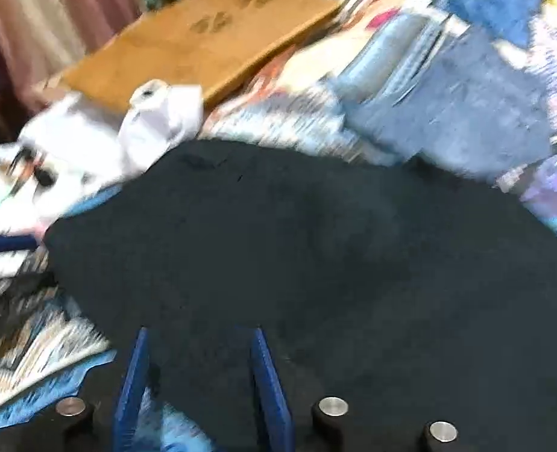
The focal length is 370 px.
point (516,265)-to-point (146,144) depth gap (millimeters):
251
nearest pick (point (423,382), point (303,145)):
point (423,382)
closer one (point (26,141), point (481,102)):
point (481,102)
